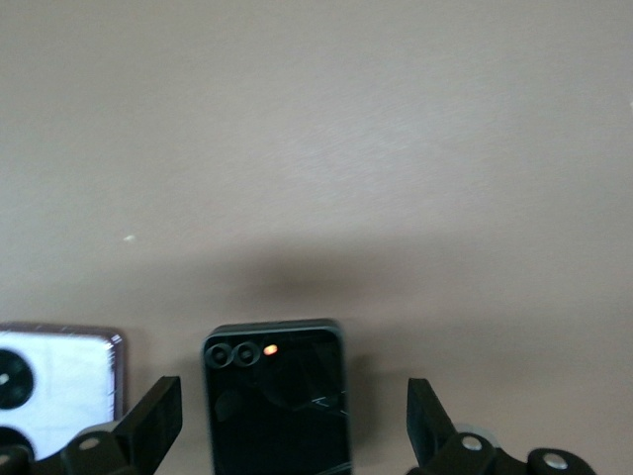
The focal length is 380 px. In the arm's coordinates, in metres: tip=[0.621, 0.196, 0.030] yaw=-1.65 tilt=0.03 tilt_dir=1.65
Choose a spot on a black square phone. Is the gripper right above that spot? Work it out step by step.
Black square phone: at (279, 396)
Going straight down, the gripper lands at: (300, 363)
Offset right in the picture ~ -0.011 m
Offset up in the picture ~ -0.017 m
Picture right, in the arm's axes = (cos(yaw), sin(yaw)) = (cos(-1.65), sin(-1.65)) = (-0.079, -0.997)
Picture up, in the arm's axes = (-sin(yaw), cos(yaw)) = (0.997, -0.079)
Move = offset right * picture right + offset up * picture up = -0.011 * (-0.079, -0.997) + (-0.017) * (0.997, -0.079) = (-0.016, 0.012) m
New position = tip + move = (0.621, 0.196) + (-0.016, 0.012) = (0.605, 0.208) m
Distance to move = sqrt((-0.016)**2 + 0.012**2) = 0.02000 m
Lined up (within 0.02 m)? 0.02000 >= 0.02, so no
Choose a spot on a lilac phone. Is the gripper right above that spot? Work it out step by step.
Lilac phone: at (53, 381)
Going straight down, the gripper lands at: (300, 363)
Offset right in the picture ~ -0.125 m
Offset up in the picture ~ -0.009 m
Picture right, in the arm's axes = (cos(yaw), sin(yaw)) = (cos(-1.65), sin(-1.65)) = (-0.079, -0.997)
Picture up, in the arm's axes = (-sin(yaw), cos(yaw)) = (0.997, -0.079)
Move = offset right * picture right + offset up * picture up = -0.125 * (-0.079, -0.997) + (-0.009) * (0.997, -0.079) = (0.001, 0.125) m
New position = tip + move = (0.621, 0.196) + (0.001, 0.125) = (0.622, 0.321) m
Distance to move = sqrt(0.001**2 + 0.125**2) = 0.125 m
Lined up (within 0.02 m)? 0.125 >= 0.02, so no
